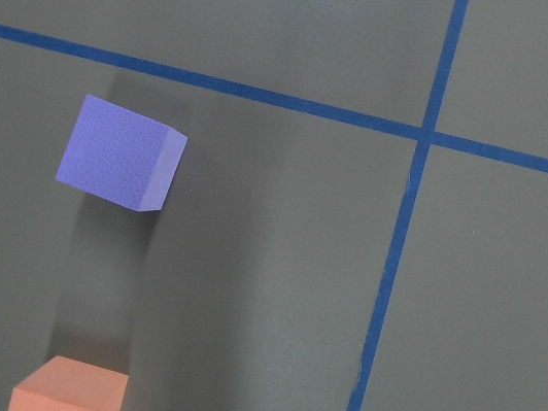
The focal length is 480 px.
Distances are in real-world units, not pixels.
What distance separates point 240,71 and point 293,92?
0.04 metres

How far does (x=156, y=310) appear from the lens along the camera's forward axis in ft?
1.23

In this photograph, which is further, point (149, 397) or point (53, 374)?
point (149, 397)

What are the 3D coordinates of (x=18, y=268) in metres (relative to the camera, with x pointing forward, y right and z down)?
(0.374, -0.205, 0.050)

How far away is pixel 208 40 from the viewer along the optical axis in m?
0.36

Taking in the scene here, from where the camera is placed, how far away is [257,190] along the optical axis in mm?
370

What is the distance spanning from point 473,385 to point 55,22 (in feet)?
1.42

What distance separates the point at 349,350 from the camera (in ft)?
1.23

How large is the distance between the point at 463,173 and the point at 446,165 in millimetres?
14

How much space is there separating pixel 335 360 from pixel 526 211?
18.6cm

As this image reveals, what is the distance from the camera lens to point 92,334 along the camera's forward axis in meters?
0.38

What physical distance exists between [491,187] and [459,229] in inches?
1.56

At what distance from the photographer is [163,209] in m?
0.37

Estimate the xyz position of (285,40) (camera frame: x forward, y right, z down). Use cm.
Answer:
(36.5, 0.9, -12.7)

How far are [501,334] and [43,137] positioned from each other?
388 millimetres

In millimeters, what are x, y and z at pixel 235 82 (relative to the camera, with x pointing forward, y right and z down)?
(366, -30, -95)

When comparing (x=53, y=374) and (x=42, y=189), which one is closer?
(x=53, y=374)

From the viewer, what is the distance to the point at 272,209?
37.0 cm

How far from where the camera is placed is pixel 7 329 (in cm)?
37.7

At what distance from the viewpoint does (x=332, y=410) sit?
0.38 metres
